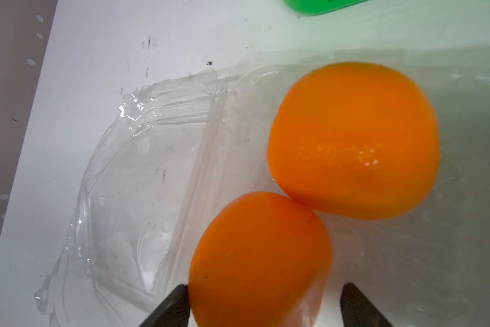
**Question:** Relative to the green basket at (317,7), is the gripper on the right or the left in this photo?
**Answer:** Left

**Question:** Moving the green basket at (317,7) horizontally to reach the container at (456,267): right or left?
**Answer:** Right

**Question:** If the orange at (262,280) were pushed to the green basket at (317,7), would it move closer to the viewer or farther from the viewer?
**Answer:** Farther

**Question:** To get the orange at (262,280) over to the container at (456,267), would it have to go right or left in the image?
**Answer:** Right

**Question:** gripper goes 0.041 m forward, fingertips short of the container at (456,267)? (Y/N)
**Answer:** N

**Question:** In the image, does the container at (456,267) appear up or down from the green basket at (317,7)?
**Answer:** Down

